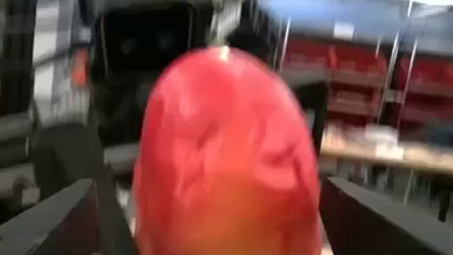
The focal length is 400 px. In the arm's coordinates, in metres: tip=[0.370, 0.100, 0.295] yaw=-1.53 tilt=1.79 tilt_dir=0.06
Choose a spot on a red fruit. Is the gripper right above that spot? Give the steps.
Red fruit: at (228, 191)
Going straight down, the gripper lands at: (207, 192)
Gap right in the picture ≈ 0.002 m
Gap up in the picture ≈ -0.014 m
Picture right, in the arm's axes = (cos(yaw), sin(yaw)) = (cos(-1.53), sin(-1.53)) = (0.041, -0.999)
Picture up, in the arm's axes = (-sin(yaw), cos(yaw)) = (0.999, 0.041)
Move = gap right × picture right + gap up × picture up = 0.002 × (0.041, -0.999) + (-0.014) × (0.999, 0.041) = (-0.014, -0.003) m
Target = tip + move = (0.370, 0.100) + (-0.014, -0.003) = (0.356, 0.097) m
Length of the move = √((-0.014)² + (-0.003)²) = 0.014 m
Lined up (within 0.02 m)? 0.014 < 0.02, so yes
